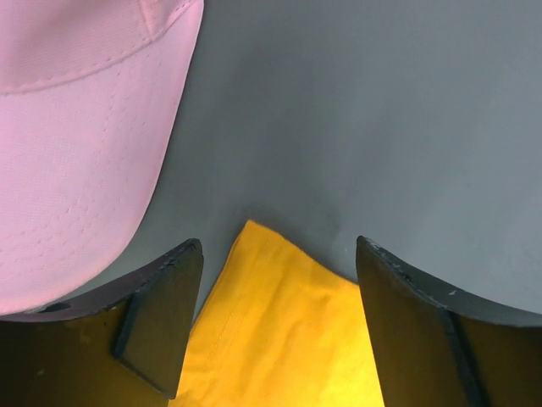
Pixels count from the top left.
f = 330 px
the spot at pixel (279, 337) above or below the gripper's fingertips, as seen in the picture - below
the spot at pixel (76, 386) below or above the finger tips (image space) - below
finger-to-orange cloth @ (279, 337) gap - 2.1 in
